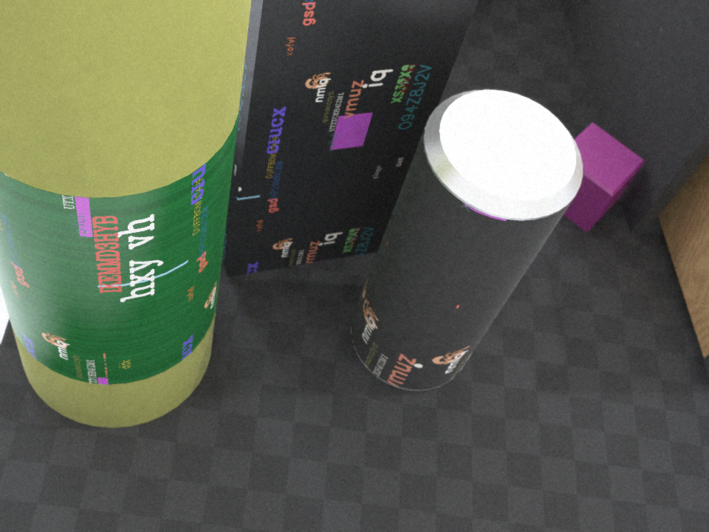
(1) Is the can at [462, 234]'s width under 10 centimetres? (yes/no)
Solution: Yes
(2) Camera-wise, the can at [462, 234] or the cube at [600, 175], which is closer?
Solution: The can
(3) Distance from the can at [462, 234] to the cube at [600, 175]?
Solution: Approx. 16.7 centimetres
